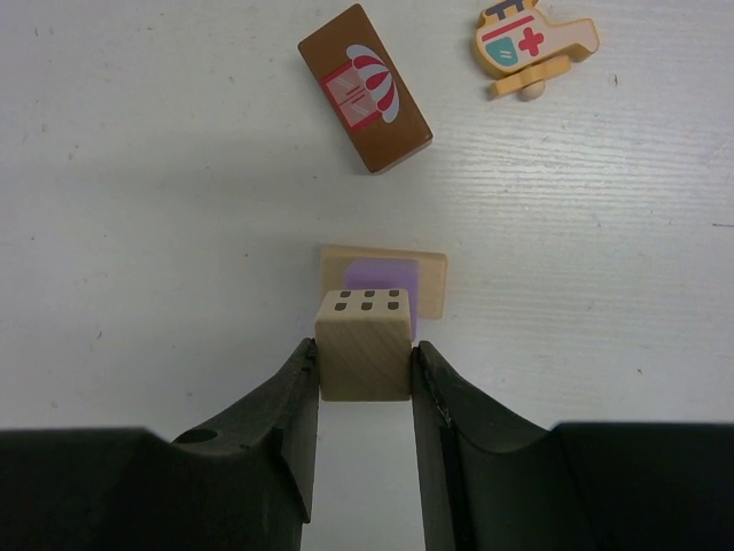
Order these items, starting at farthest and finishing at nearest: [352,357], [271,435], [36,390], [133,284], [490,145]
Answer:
[36,390]
[133,284]
[490,145]
[352,357]
[271,435]

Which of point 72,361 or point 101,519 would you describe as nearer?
point 101,519

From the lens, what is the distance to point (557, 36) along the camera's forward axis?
0.587 ft

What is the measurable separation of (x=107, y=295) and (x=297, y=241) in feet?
0.362

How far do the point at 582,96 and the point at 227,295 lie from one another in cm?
19.2

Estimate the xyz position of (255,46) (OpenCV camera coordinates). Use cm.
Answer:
(-5.4, -10.7, 20.6)

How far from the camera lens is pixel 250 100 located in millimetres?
211

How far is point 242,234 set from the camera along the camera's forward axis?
0.225 metres

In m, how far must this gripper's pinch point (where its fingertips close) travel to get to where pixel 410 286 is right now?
0.047

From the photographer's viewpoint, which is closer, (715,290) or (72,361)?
(715,290)

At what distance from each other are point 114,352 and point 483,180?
0.708 ft

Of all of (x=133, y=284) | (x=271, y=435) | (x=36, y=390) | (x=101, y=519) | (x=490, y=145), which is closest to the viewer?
(x=101, y=519)

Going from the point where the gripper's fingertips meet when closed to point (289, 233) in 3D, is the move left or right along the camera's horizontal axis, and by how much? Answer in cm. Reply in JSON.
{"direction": "left", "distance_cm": 3.9}

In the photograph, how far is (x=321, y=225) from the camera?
0.220 meters

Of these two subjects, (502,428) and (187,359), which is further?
(187,359)

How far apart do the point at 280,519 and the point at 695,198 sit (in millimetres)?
216

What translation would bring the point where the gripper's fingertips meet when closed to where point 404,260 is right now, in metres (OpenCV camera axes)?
(0.016, -0.032, 0.055)

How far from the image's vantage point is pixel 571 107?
0.197m

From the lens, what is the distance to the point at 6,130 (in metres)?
0.227

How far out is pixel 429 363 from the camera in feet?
0.389

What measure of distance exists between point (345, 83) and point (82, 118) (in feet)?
0.462

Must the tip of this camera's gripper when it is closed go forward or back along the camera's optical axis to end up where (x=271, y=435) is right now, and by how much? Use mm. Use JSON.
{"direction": "back", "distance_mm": 75}

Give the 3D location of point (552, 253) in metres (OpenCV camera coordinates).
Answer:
(0.084, -0.012, 0.211)

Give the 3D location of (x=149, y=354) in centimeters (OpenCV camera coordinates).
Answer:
(-12.2, 4.1, 24.5)

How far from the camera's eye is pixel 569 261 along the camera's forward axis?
0.691 ft

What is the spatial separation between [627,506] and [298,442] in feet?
0.233

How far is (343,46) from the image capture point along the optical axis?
175mm
